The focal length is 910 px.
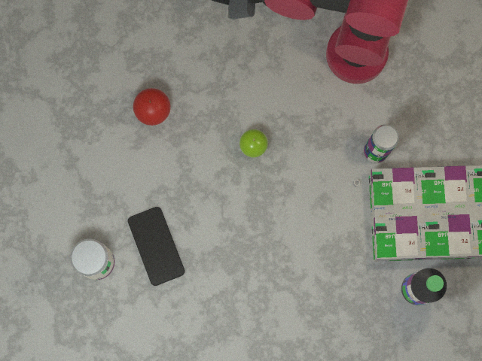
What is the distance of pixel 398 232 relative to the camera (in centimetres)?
185.3

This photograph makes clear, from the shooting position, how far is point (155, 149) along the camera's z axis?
193.6 centimetres

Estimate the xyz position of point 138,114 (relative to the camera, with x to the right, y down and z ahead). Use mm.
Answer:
(-214, -137, 1893)

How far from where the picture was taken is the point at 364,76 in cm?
193.1

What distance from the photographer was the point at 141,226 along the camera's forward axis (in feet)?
6.227

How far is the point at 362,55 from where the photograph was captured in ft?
5.922

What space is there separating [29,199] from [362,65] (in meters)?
0.756

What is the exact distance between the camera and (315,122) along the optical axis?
1.948 meters

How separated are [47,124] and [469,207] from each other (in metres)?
0.902

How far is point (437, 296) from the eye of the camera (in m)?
1.748

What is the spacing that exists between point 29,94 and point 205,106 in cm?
37.9

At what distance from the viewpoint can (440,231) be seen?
1854mm

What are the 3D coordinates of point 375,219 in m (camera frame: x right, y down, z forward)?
(0.274, 0.079, 1.858)

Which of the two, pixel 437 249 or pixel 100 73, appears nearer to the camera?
pixel 437 249

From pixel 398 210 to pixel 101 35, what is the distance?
0.740 m
